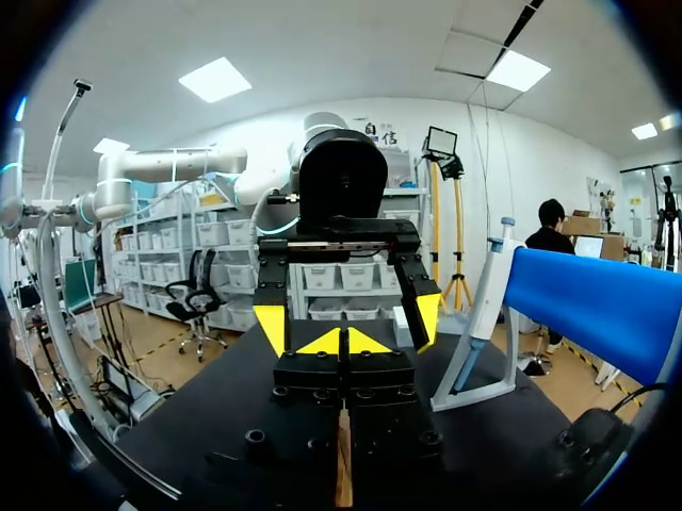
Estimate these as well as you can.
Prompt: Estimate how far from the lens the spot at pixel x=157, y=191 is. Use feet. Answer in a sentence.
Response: The spot at pixel x=157, y=191 lies at roughly 8.5 feet from the camera.

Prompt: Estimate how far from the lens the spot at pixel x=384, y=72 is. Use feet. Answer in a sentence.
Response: The spot at pixel x=384, y=72 lies at roughly 5.7 feet from the camera.

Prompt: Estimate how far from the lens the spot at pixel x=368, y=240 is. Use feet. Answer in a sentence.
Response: The spot at pixel x=368, y=240 lies at roughly 0.6 feet from the camera.

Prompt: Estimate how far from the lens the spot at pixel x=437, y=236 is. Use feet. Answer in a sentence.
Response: The spot at pixel x=437, y=236 lies at roughly 5.4 feet from the camera.

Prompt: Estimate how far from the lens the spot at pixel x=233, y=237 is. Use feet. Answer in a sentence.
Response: The spot at pixel x=233, y=237 lies at roughly 6.4 feet from the camera.

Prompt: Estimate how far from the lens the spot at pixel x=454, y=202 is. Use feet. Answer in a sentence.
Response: The spot at pixel x=454, y=202 lies at roughly 7.2 feet from the camera.

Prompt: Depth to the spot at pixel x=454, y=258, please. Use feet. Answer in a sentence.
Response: Along the camera's viewing axis, the spot at pixel x=454, y=258 is 7.3 feet out.

